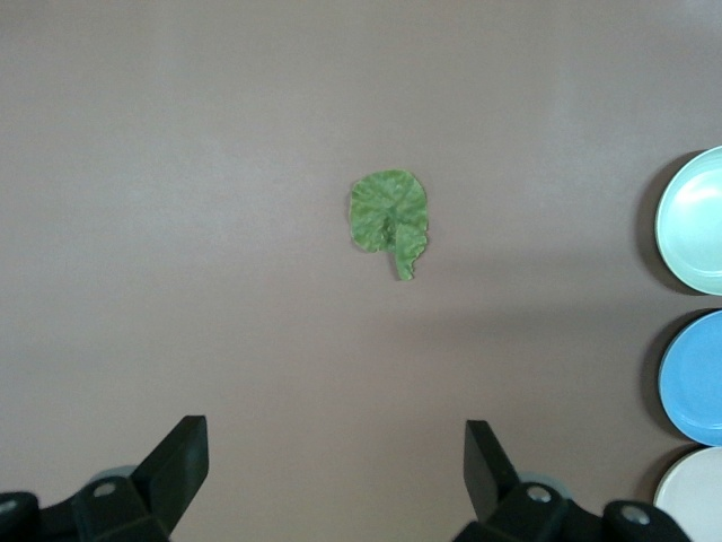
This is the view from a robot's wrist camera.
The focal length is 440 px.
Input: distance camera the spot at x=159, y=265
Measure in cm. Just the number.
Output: 59.5
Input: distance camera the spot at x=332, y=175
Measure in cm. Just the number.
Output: 58.4
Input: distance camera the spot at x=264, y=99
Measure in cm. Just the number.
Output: 57.2
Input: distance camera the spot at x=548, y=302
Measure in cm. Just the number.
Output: 60.6
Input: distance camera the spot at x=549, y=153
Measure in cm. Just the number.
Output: 58.3
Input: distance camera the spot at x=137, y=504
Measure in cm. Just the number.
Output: 10.6
